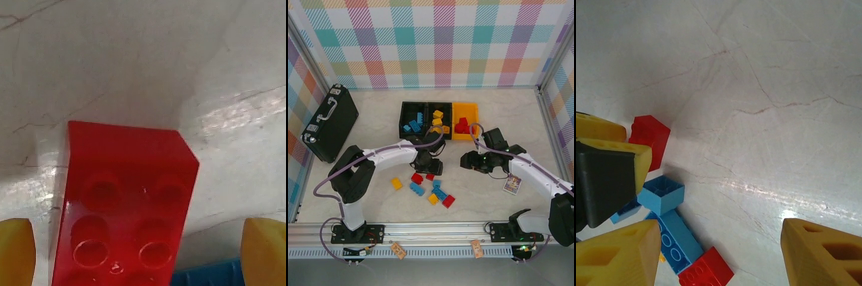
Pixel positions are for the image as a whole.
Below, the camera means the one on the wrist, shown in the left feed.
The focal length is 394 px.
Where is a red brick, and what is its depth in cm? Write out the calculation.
Pixel: (120, 219)
Opposite edges: (60, 217), (182, 231)
Span in the image = √((182 - 60)² + (231 - 217)²) = 123 px
Real span ≈ 3.1 cm
Depth = focal length × real span / span in the image = 394 × 3.1 / 123 = 9.9 cm
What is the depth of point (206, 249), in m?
0.130
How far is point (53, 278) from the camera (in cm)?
9.9
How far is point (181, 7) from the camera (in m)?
0.102
